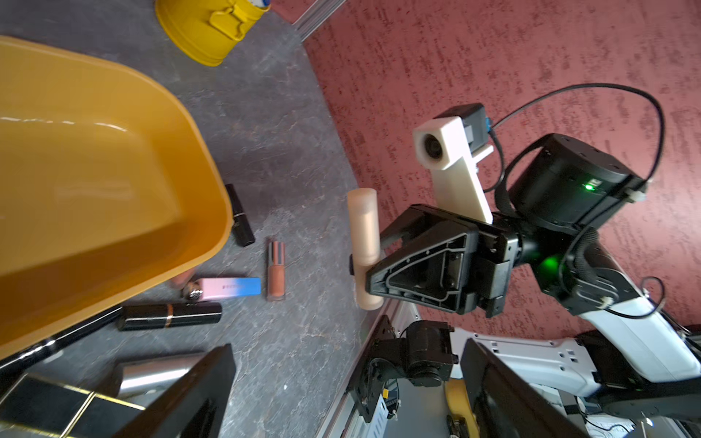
1. side-to-side offset of the glossy orange-yellow storage box at pixel (x=115, y=208) from fingertips
I'd say 20.5cm left.
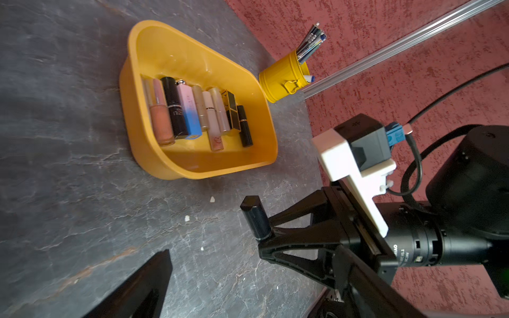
2. side-to-side offset of the shallow orange-yellow plastic storage box at pixel (x=165, y=53) from fingertips
I'd say 10.9cm left.
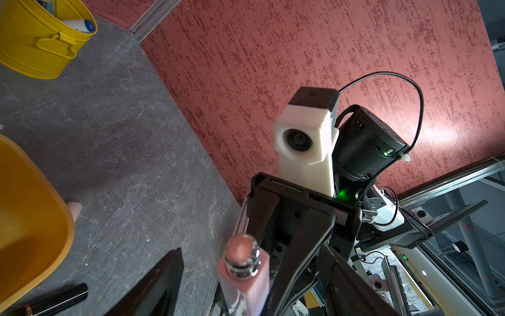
3. side-to-side offset of the silver cap at pixel (x=242, y=248) from fingertips
I'd say 0.4cm left.
